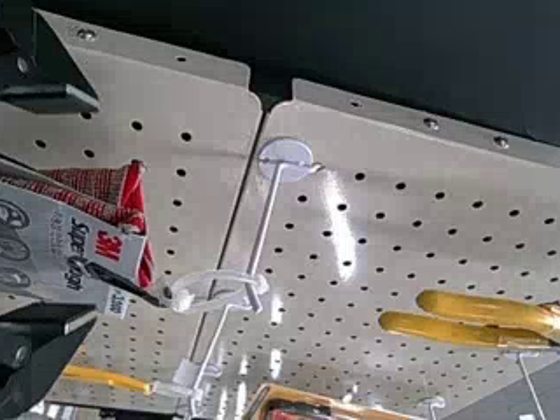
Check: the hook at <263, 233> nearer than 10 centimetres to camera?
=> no
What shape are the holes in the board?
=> Small and round
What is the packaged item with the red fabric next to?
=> It is between the two black gripper fingers on the left side.
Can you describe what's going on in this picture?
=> The view looks up at a pale perforated board fitted with white hooks and rods. A packaged item with red fabric is near the black gripper on the left, and a pair of yellow handles sticks in from the right. The area above the board is dark.
